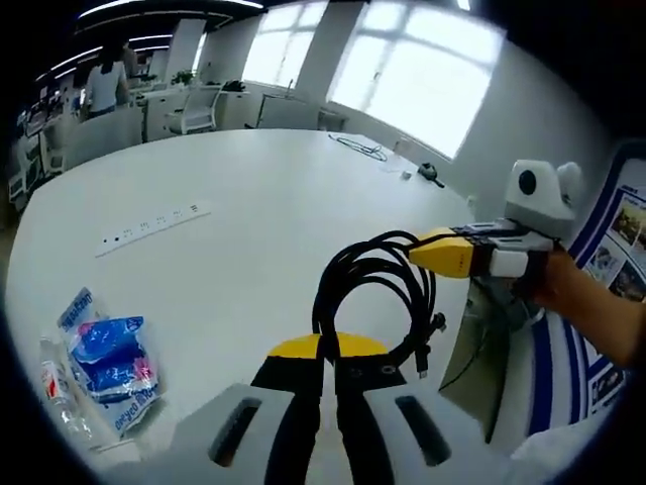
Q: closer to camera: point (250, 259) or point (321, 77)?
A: Point (250, 259).
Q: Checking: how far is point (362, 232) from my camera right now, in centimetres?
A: 54.5 centimeters.
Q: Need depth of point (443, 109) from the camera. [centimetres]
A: 162.5 centimeters.
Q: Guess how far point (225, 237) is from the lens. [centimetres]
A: 38.1 centimeters.
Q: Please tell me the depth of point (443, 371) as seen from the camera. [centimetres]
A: 29.8 centimeters.
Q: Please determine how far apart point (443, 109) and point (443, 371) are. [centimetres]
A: 226.2 centimeters.
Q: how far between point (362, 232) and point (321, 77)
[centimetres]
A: 274.1 centimeters.
